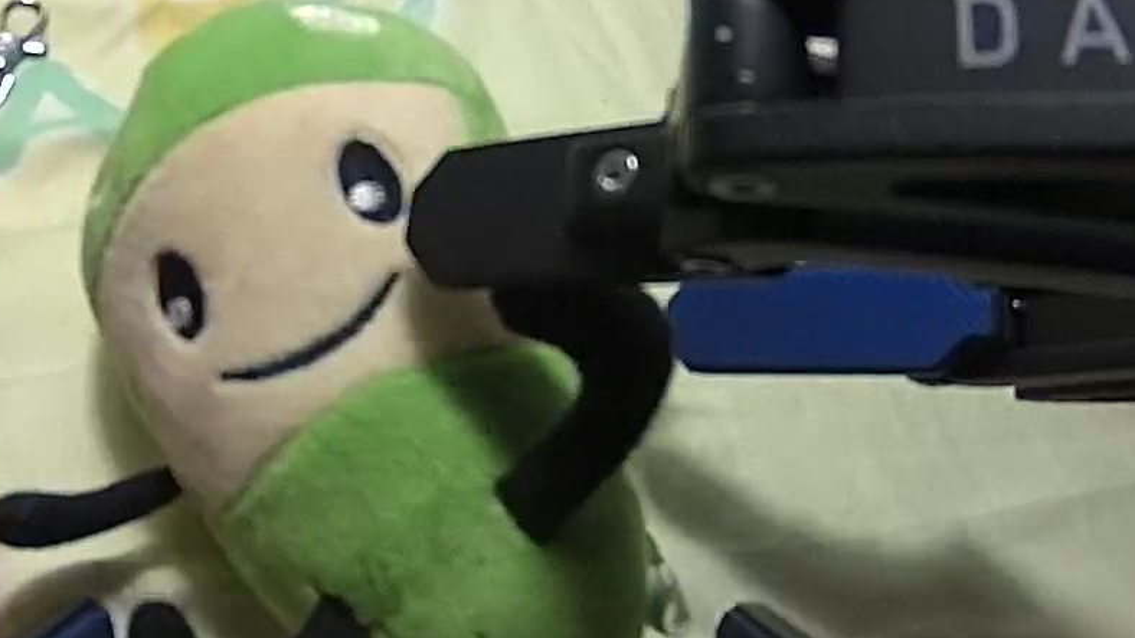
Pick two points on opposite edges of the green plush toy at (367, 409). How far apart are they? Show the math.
Real size ≈ 8.6 cm
Opposite edges: (101, 324), (632, 495)
Apparent size = sqrt((632 - 101)^2 + (495 - 324)^2) = 558 px
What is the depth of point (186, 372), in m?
0.153
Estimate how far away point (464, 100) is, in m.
0.167
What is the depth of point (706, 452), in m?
0.223
